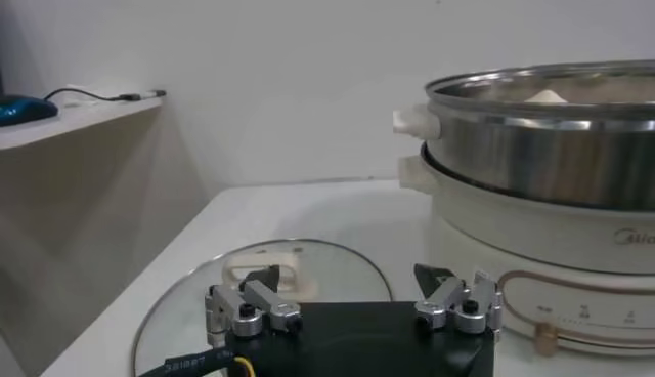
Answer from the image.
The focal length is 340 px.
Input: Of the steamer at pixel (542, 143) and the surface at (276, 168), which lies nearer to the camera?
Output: The steamer at pixel (542, 143)
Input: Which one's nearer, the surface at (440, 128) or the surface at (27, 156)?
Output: The surface at (440, 128)
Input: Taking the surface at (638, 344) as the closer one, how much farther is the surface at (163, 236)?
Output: Roughly 0.556 m
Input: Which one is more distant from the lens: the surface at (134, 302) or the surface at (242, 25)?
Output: The surface at (242, 25)
